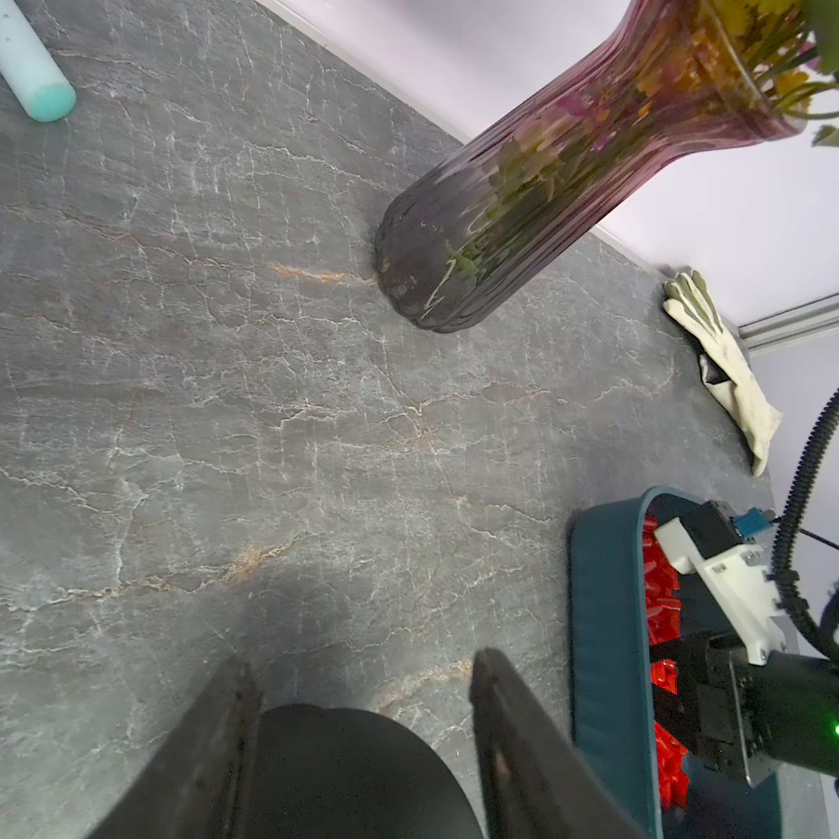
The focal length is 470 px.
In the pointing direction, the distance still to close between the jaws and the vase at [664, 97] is 0.169 metres.
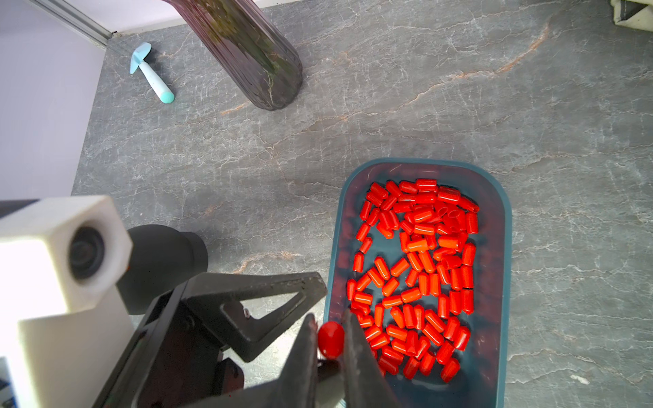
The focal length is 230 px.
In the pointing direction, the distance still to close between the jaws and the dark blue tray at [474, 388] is 0.067 metres.
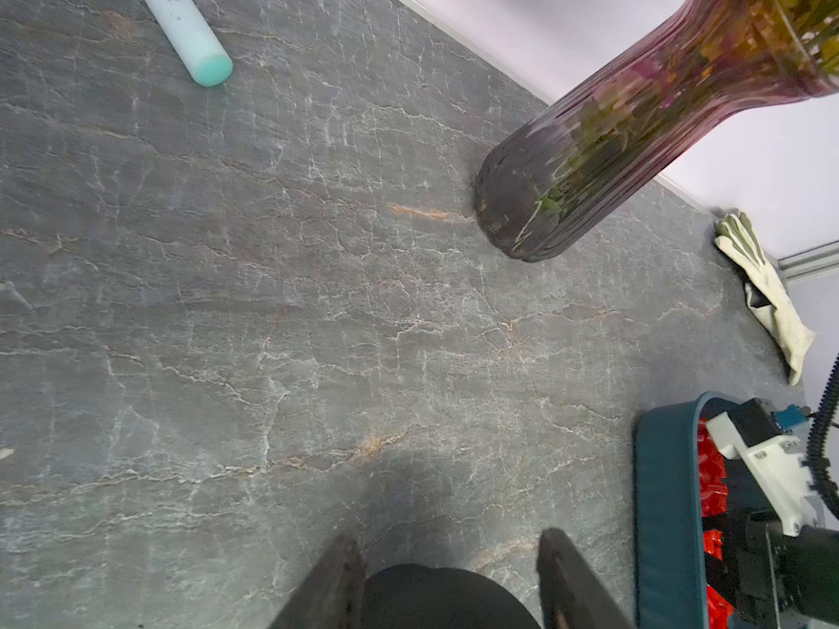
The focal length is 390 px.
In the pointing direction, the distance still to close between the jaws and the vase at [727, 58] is 0.164 metres.
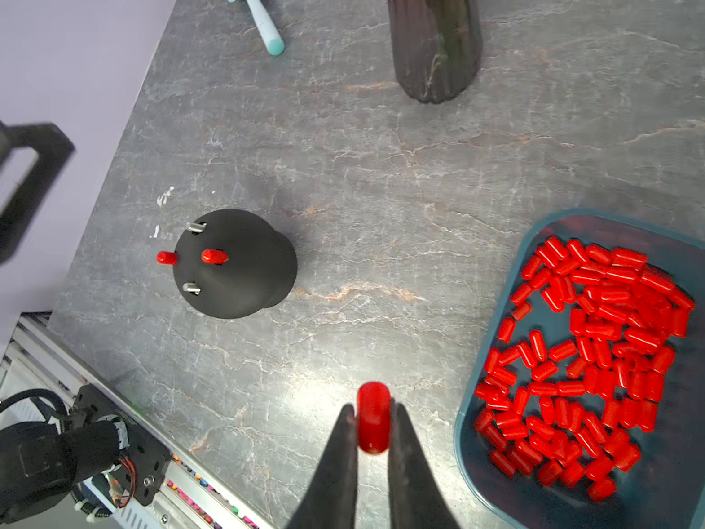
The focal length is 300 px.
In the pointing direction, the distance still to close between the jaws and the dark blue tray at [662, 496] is 0.071 metres.
